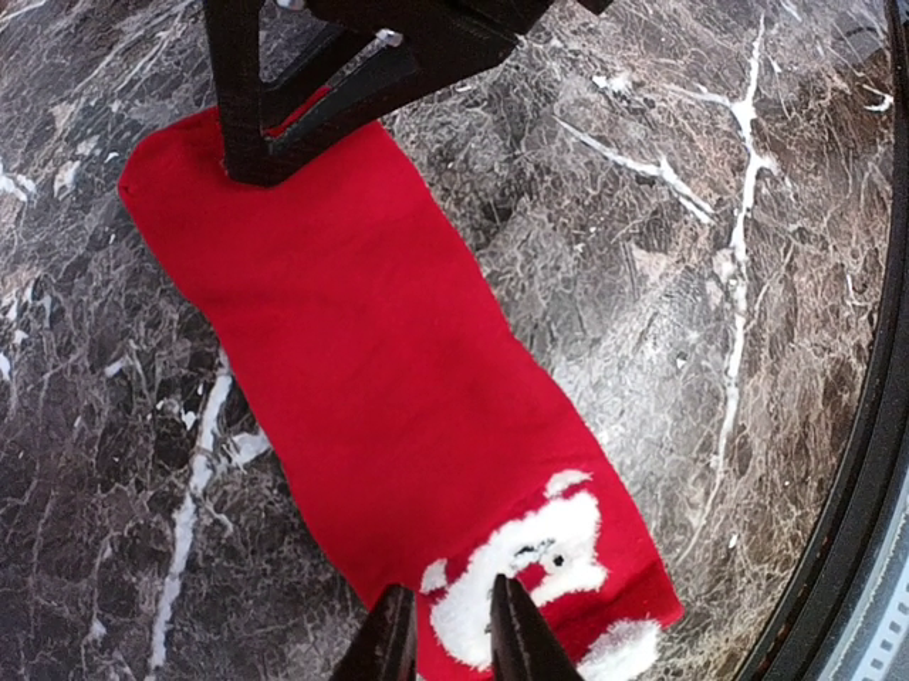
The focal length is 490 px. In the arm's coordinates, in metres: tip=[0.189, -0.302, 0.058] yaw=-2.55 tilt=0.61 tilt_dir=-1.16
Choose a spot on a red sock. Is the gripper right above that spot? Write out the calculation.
Red sock: pixel (443, 467)
Going straight down, the gripper lands at: (434, 553)
Error right in the image ≈ 0.003 m
Error up in the image ≈ 0.024 m
Image right, in the arm's axes = (cos(yaw), sin(yaw)) = (cos(-2.55), sin(-2.55)) = (-0.830, -0.558)
Image up, in the arm's axes = (-sin(yaw), cos(yaw)) = (0.558, -0.830)
Move = error right × image right + error up × image up = 0.003 × (-0.830, -0.558) + 0.024 × (0.558, -0.830) = (0.011, -0.022) m
Goal = tip + move = (0.189, -0.302) + (0.011, -0.022) = (0.200, -0.324) m
Distance to move = √(0.011² + (-0.022)²) = 0.025 m
Lined up (within 0.02 m)? 0.025 ≥ 0.02, so no
